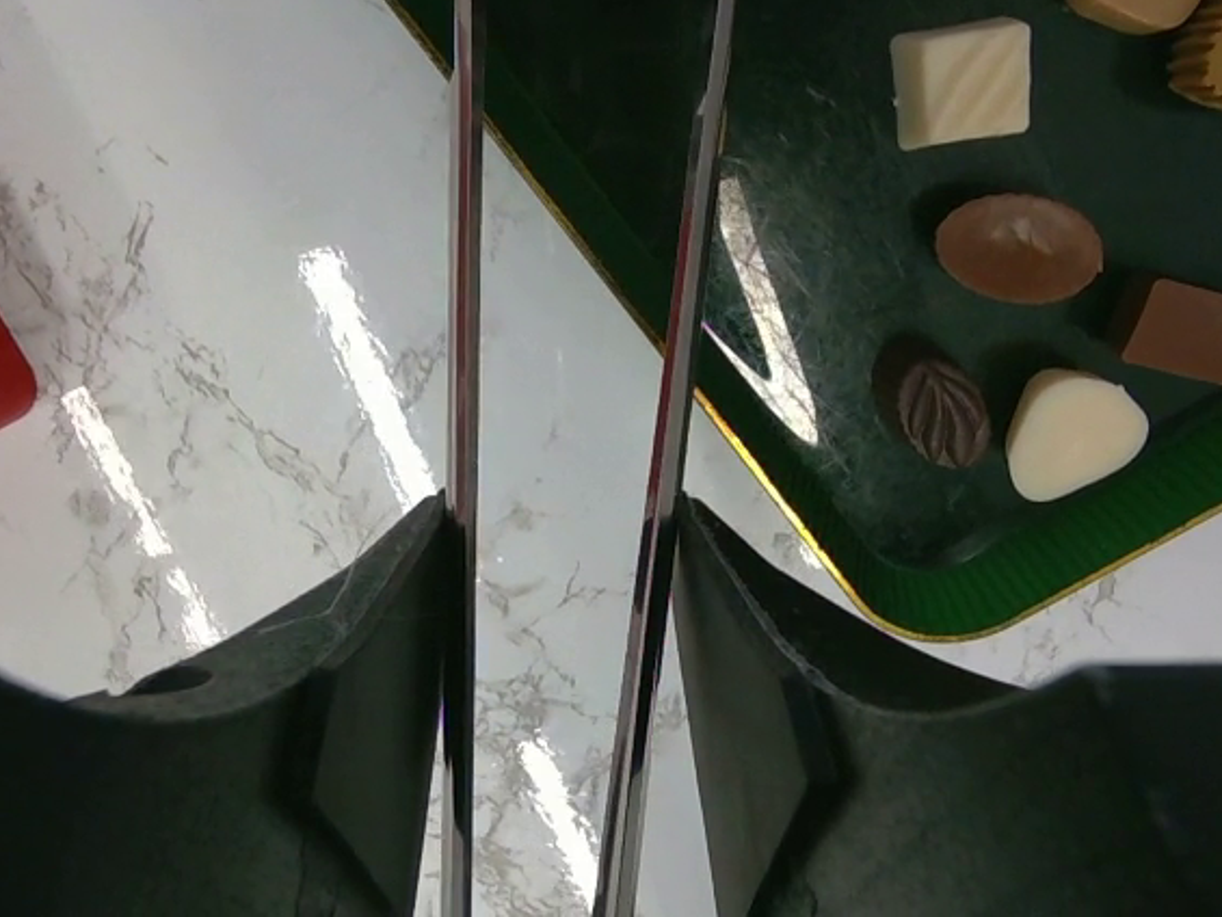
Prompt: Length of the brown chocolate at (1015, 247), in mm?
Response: About 36 mm.

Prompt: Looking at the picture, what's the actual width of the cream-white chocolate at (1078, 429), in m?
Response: About 0.03 m.

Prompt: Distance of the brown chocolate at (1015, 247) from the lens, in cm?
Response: About 19 cm.

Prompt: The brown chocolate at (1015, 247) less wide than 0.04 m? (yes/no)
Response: Yes.

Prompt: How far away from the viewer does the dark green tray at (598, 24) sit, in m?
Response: About 0.20 m.

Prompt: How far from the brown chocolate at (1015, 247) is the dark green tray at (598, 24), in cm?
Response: About 11 cm.

